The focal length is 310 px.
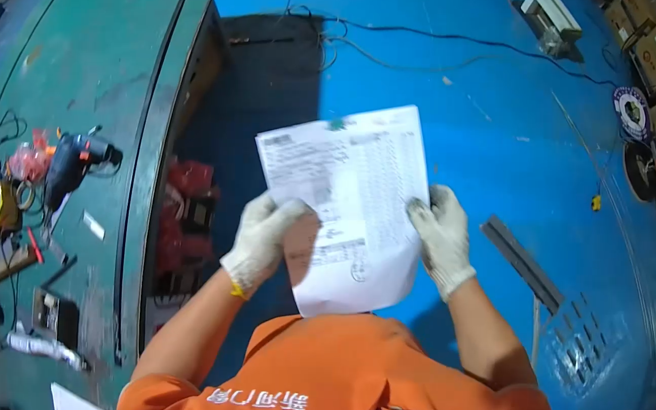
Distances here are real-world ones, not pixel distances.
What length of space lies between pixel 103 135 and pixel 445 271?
0.814 meters

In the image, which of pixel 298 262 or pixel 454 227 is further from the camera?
pixel 298 262

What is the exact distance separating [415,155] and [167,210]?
33.04 inches

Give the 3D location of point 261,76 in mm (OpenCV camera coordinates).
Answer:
(-341, -670, 1501)

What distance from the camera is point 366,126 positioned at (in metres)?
0.397

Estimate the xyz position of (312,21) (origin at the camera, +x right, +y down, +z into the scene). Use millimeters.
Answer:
(-69, -1041, 1558)

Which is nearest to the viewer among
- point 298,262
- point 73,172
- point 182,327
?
point 182,327

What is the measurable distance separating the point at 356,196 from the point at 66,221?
0.720m

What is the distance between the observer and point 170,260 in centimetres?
96.6

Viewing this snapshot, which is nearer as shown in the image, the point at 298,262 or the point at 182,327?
the point at 182,327

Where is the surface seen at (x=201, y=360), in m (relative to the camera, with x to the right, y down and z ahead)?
(-0.156, 0.201, 0.339)

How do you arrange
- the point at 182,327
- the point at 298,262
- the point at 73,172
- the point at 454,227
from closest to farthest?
the point at 182,327
the point at 454,227
the point at 298,262
the point at 73,172

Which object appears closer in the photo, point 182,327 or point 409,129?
point 182,327

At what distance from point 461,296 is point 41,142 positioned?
3.167 feet

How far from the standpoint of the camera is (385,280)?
1.459 ft

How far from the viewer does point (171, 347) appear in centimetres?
32.2

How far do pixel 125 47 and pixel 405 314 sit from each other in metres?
1.478

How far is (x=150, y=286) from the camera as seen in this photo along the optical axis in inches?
33.02

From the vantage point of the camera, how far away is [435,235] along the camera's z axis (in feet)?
1.280

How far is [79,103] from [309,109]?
1.074 meters

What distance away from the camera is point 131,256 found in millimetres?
581

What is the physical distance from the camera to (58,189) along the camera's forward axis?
22.80 inches

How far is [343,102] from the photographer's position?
1486 millimetres
